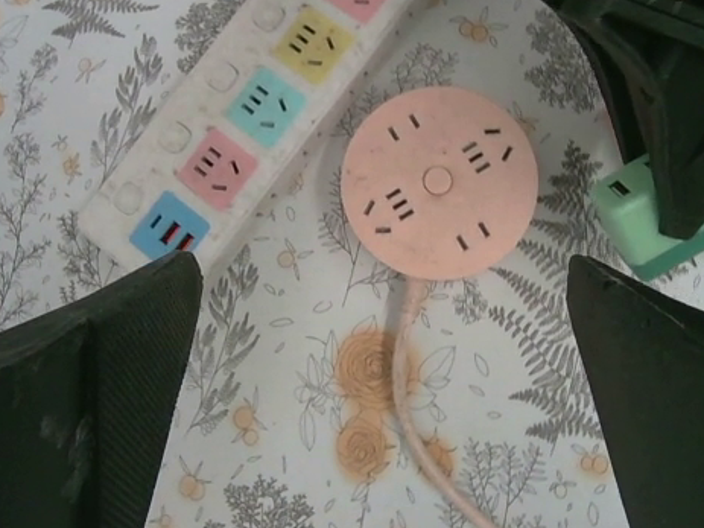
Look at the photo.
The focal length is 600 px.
I want to know the distance between the gripper fingertips and the pink round socket at (440, 166). (in cm)
=> ~16.1 centimeters
Looking down the gripper's axis, how far ahead of the tips is the white power strip at (234, 133)? (in cm)
=> ~14.7 centimeters
lateral offset of the white power strip at (234, 133) from the gripper fingers? (in cm)
=> left: 7.9 centimeters
